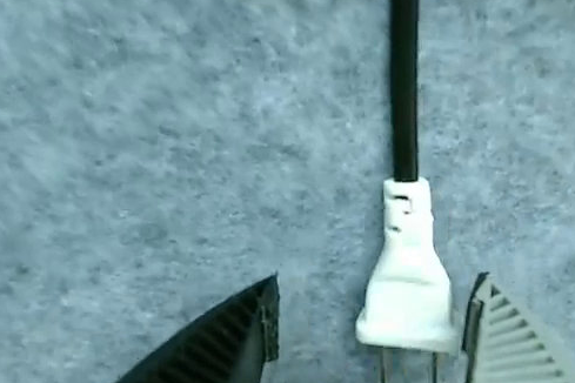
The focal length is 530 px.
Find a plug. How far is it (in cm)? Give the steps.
Position in the image: (406, 314)
Endpoints: (368, 285), (449, 282)
Size in the image = sqrt((449 - 368)^2 + (285 - 282)^2) = 81 px
Actual size ≈ 1.9 cm
Depth = focal length * actual size / size in the image = 530 * 1.9 / 81 = 12.4 cm
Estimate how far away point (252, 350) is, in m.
0.108
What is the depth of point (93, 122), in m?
0.109
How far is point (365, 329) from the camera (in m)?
0.129
